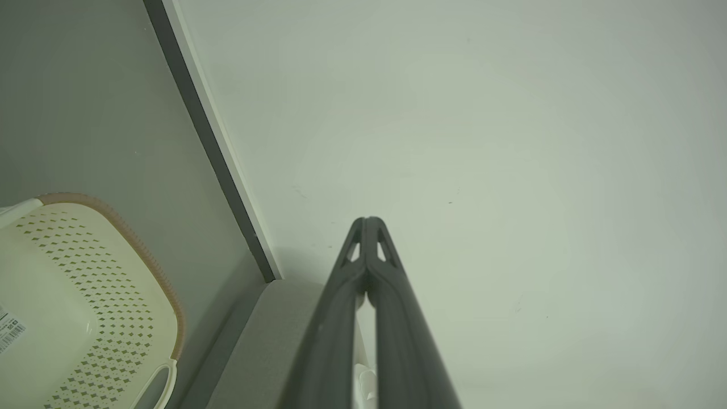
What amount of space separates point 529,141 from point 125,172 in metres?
0.824

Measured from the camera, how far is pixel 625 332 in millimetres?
816

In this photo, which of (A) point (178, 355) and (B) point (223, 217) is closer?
(A) point (178, 355)

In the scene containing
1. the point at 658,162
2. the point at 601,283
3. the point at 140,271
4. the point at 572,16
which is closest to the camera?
the point at 140,271

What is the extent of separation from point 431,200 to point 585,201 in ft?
1.161

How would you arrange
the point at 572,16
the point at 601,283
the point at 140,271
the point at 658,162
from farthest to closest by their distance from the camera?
the point at 601,283 > the point at 658,162 > the point at 572,16 > the point at 140,271

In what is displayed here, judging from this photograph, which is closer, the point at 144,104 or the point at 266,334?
the point at 144,104

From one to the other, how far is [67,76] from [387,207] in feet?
2.129

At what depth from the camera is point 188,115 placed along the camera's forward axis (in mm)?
642

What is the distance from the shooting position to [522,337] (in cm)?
86.2

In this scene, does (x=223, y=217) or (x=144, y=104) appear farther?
(x=223, y=217)

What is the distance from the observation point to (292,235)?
2.618 ft

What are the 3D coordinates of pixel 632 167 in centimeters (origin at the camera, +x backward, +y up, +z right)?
(-58.4, 11.3, 58.8)

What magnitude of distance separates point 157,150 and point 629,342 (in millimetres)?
1404

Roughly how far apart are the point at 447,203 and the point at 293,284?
551 mm

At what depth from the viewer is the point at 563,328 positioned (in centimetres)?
82.4

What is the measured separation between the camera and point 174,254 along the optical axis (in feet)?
1.963

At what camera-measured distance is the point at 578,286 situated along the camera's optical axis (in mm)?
747

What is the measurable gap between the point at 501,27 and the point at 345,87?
1.041 ft

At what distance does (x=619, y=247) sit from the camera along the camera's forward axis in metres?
0.679

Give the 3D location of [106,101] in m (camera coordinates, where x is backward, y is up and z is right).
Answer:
(-0.457, 0.206, -0.458)

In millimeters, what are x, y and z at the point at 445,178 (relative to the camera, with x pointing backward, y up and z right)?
(-670, 97, 192)

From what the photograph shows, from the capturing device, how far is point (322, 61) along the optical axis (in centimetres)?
54.9
